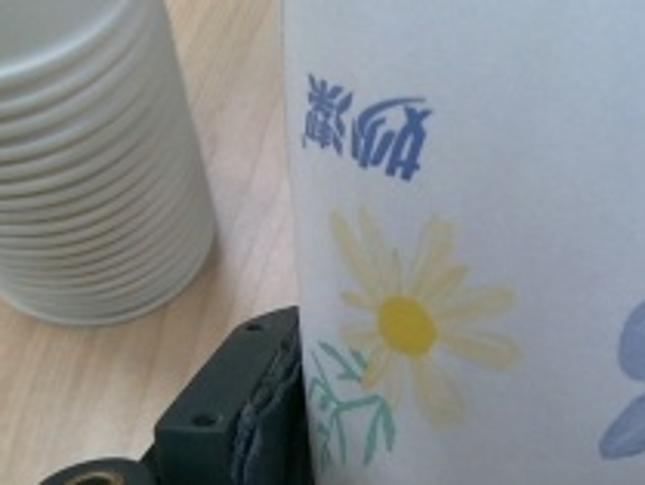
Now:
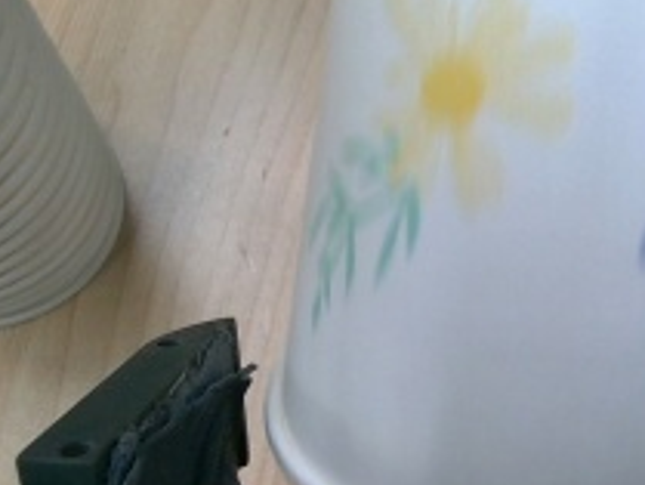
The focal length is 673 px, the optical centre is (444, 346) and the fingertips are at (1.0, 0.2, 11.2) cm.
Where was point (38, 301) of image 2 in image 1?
[138, 304]
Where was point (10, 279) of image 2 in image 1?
[123, 282]
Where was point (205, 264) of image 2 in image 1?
[278, 285]
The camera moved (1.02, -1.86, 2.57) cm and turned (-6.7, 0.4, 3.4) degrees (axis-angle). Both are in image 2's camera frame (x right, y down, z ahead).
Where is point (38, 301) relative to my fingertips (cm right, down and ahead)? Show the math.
Match in image 1: (138, 304)
Lens distortion: small
Corrected for the turn = (138, 304) rotated by (6.7, -0.4, -3.4) degrees = (124, 243)
Disparity in x = 124 − 38 = 86 px
Pixels from centre = 124 − 444 = -320 px
Depth = (focal length × move right − pixels from centre × move ahead) / disparity = (673 × 1.02 − (-320) × 2.57) / 86 = (686.46 − (-822.4)) / 86 = 1508.86 / 86 = 17.5 cm
Right of the camera = (x − centre x) × depth / focal length = (38 − 444) × 17.5 / 673 = -10.6 cm
Down from the camera = (y − centre y) × depth / focal length = (301 − 346) × 17.5 / 673 = -1.2 cm
Offset = (right, down, depth) − fingertips = (-10.6, -1.2, 17.5) − (1.0, 0.2, 11.2) = (-11.6, -1.4, 6.3) cm
Between the fingers? no
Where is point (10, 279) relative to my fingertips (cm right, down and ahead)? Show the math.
Match in image 1: (123, 282)
Lens distortion: small
Corrected for the turn = (123, 282) rotated by (6.7, -0.4, -3.4) degrees = (106, 221)
Disparity in x = 106 − 10 = 96 px
Pixels from centre = 106 − 444 = -338 px
Depth = (focal length × move right − pixels from centre × move ahead) / disparity = (673 × 1.02 − (-338) × 2.57) / 96 = (686.46 − (-868.66)) / 96 = 1555.12 / 96 = 16.2 cm
Right of the camera ≈ -10.6 cm
Down from the camera ≈ -1.6 cm
Offset = (right, down, depth) − fingertips = (-10.6, -1.6, 16.2) − (1.0, 0.2, 11.2) = (-11.6, -1.8, 5.0) cm
Between the fingers? no
